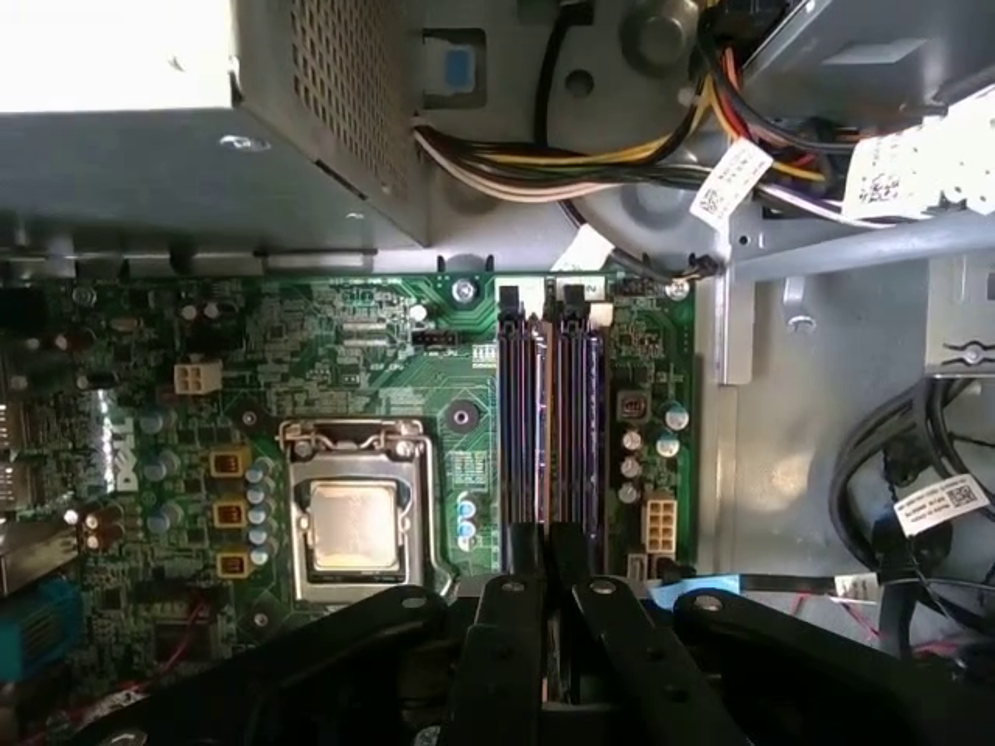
How wide is the processor socket @ (x=353, y=536) from the gripper's point of view in meters?
Answer:
0.031 metres
Work out how far the processor socket @ (x=353, y=536) is from the CPU socket @ (x=361, y=473). Measure in meters.
Answer:
0.023 metres
